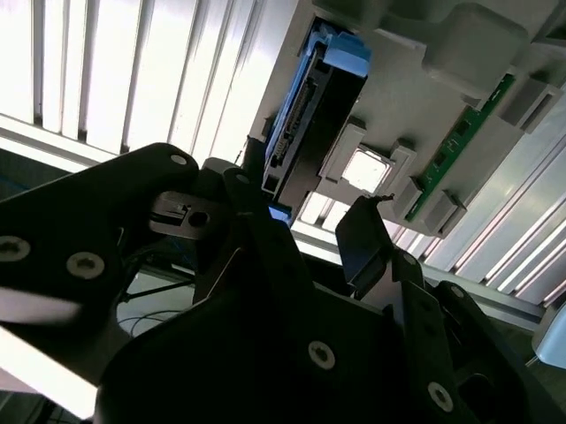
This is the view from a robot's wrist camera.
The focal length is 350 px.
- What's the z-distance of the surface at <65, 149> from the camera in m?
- 0.330 m
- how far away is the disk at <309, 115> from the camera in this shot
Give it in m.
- 0.143 m
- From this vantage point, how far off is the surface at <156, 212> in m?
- 0.096 m
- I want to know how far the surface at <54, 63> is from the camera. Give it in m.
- 0.286 m
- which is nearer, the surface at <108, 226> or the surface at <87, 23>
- the surface at <108, 226>
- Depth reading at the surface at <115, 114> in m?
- 0.307 m
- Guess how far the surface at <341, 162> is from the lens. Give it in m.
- 0.301 m
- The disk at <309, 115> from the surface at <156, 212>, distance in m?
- 0.076 m
